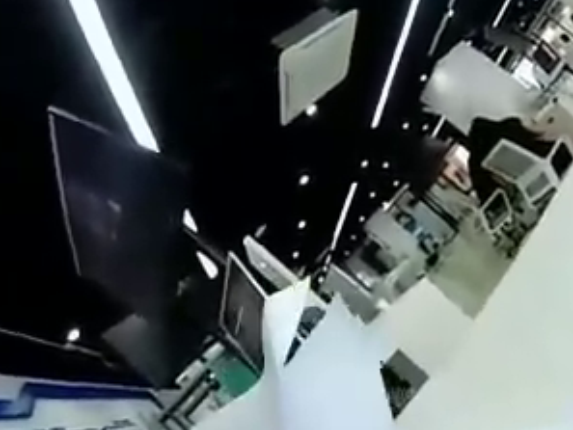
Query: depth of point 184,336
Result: 163.1 cm
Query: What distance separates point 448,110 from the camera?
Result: 555.5 cm
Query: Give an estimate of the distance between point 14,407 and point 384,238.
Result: 436.4 cm
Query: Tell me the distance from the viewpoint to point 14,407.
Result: 215.2 cm
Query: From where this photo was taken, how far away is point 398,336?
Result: 191.7 cm
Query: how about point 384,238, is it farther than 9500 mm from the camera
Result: no
